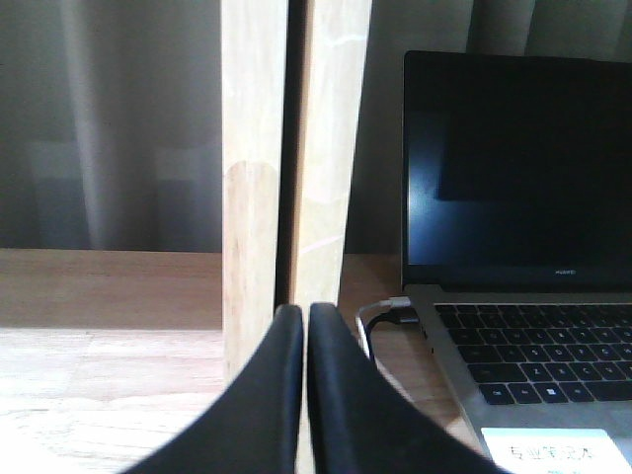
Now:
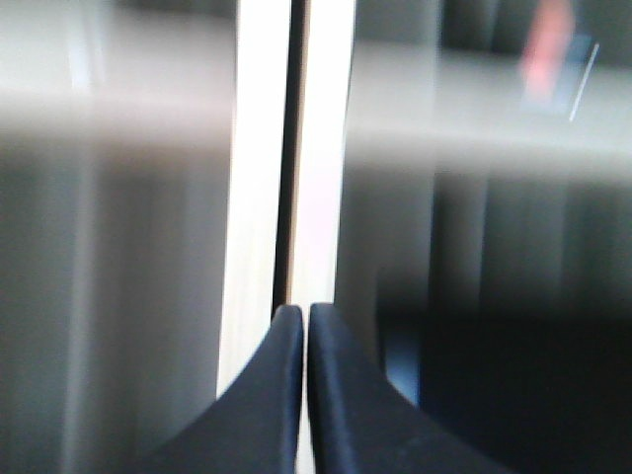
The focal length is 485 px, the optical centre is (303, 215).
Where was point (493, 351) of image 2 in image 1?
[530, 109]
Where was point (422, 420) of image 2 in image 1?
on the gripper
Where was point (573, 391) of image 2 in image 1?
[609, 153]
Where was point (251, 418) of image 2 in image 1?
on the gripper
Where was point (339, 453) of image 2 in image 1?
on the gripper
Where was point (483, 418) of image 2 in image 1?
[507, 178]
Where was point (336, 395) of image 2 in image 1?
on the gripper
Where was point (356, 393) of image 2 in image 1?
on the gripper
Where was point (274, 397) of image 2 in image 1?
on the gripper
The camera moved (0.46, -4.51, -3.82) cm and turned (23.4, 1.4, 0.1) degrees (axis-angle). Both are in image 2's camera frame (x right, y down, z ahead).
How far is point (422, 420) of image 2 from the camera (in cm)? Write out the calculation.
Match in image 1: it moves with the camera, so can't triangulate
Depth by eye: about 7.0 cm
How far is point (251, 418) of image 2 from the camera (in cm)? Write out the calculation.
Match in image 1: it moves with the camera, so can't triangulate
Depth by eye: about 7.0 cm
